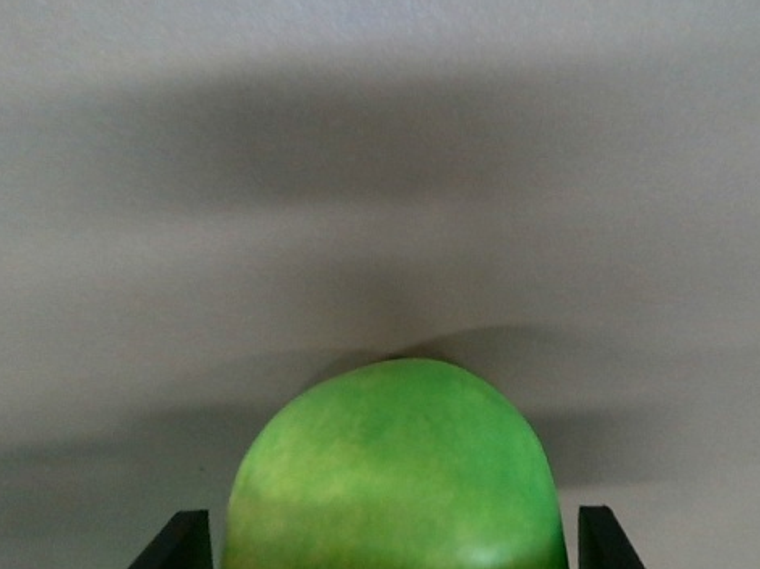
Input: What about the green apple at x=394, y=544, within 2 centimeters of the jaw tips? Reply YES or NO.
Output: NO
